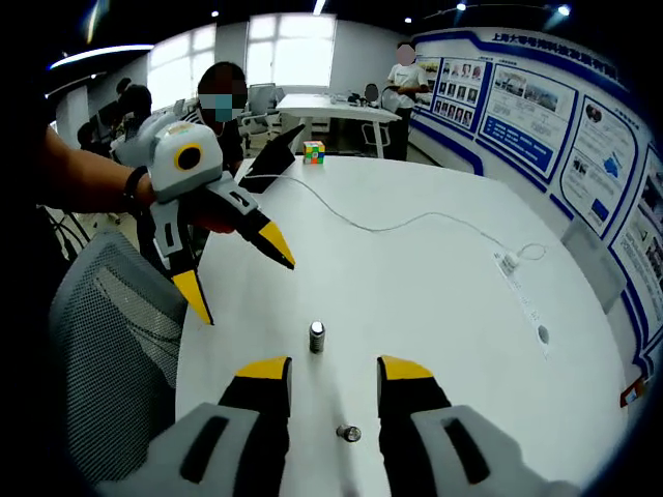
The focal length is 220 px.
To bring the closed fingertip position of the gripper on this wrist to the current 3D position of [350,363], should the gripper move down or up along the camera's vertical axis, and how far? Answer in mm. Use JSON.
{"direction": "down", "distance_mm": 62}

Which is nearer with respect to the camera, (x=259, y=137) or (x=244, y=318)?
(x=244, y=318)

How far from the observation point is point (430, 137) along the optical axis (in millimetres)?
2913

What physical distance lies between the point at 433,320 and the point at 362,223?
225mm

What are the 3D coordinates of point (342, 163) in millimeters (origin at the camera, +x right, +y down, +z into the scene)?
(21, -285, 629)

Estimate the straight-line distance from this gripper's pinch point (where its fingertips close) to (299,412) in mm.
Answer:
125

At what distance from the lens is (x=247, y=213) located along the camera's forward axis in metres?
0.178

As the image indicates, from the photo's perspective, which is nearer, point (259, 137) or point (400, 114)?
point (400, 114)

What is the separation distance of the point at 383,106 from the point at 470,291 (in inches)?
96.28

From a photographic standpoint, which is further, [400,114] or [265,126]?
[265,126]

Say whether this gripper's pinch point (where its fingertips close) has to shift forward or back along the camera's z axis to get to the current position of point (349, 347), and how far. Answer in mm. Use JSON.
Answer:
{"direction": "forward", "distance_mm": 119}

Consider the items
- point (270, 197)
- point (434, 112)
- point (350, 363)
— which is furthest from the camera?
point (434, 112)

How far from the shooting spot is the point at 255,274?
12.05 inches

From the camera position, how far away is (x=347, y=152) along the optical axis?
2.405 metres

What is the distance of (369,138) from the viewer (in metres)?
2.080

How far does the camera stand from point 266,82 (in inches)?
114.38

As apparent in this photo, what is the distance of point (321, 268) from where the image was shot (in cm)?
32.8

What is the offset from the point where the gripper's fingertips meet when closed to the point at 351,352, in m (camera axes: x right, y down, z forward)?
(0.015, 0.052, 0.115)

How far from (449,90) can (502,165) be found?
149.4 centimetres

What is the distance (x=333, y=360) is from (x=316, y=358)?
0.75 inches

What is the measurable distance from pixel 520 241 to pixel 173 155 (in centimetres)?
73.8

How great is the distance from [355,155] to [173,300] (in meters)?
2.455

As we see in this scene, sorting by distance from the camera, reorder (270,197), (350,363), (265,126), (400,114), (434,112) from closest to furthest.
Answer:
(350,363)
(270,197)
(400,114)
(265,126)
(434,112)

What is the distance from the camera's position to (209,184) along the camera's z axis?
0.575ft

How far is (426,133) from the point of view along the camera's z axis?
9.808 ft

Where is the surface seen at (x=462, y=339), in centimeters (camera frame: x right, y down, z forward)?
(18.0, 11.8, 25.7)

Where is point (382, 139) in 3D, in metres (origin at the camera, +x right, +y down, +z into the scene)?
(0.516, -1.278, 2.118)
